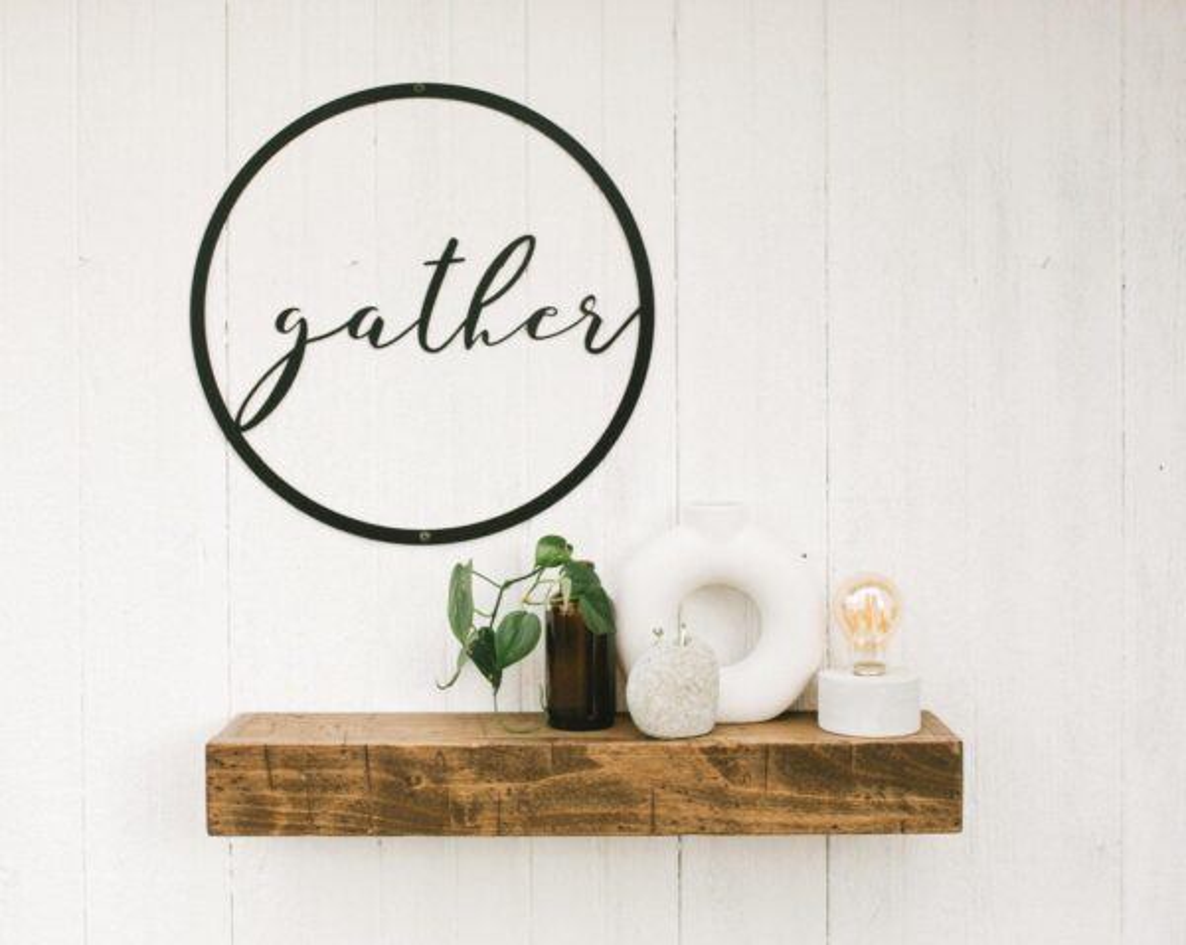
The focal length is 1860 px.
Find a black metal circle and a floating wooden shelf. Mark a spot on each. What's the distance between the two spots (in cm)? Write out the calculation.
Black metal circle: at (423, 530), depth: about 157.7 cm
Floating wooden shelf: at (574, 779), depth: about 145.9 cm
Offset in the image plane: about 23.1 cm
Depth offset = 157.7 - 145.9 = 11.8 cm
Total distance = sqrt(offset in the image plane^2 + depth offset^2) = sqrt(23.1^2 + 11.8^2) = 25.9 cm
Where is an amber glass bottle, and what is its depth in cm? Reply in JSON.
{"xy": [578, 671], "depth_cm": 150.4}
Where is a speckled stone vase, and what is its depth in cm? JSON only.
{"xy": [675, 688], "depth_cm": 145.9}
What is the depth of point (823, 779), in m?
1.456
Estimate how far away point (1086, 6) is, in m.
1.579
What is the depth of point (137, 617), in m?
1.580
